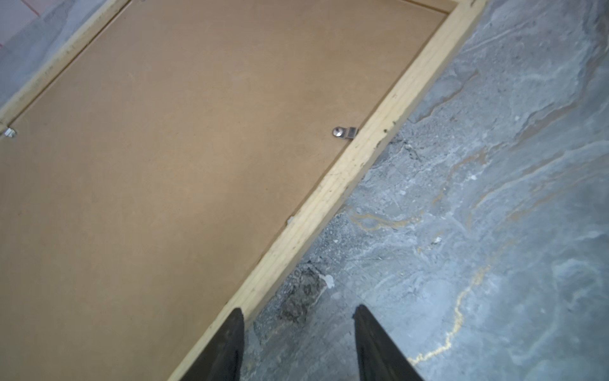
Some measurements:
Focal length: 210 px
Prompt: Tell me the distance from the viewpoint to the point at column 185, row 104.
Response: ~19.3 cm.

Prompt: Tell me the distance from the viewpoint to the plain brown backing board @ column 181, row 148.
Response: ~17.9 cm.

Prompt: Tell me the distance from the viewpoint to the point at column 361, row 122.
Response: ~15.1 cm.

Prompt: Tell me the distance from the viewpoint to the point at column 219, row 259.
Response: ~14.6 cm.

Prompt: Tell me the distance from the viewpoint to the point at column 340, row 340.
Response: ~13.1 cm.

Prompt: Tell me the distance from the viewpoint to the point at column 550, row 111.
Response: ~15.1 cm.

